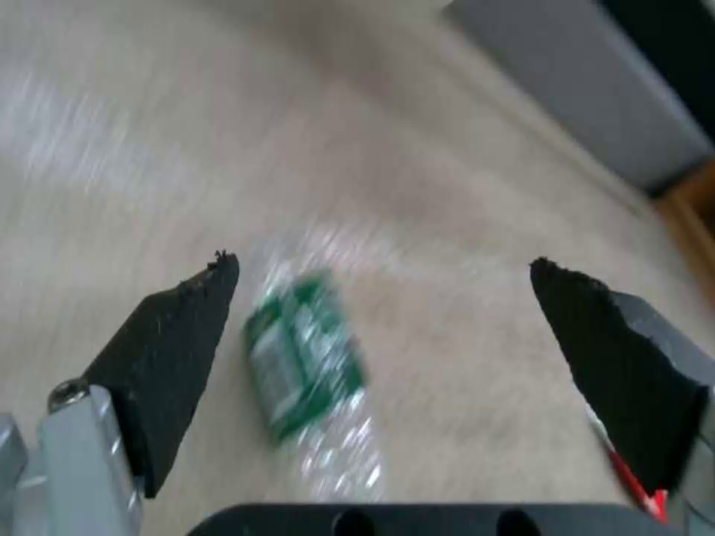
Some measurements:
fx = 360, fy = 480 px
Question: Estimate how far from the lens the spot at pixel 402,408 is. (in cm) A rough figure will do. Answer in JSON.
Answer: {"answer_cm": 29}

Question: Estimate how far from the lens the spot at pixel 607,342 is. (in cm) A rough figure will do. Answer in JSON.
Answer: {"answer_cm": 9}

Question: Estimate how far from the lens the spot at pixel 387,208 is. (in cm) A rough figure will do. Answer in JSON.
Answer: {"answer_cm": 38}

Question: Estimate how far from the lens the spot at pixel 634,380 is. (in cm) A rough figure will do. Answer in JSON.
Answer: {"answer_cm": 9}

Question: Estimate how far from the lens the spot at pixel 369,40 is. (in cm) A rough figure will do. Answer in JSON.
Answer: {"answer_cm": 51}

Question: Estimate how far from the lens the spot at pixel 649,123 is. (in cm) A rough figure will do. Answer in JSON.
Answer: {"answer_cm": 93}

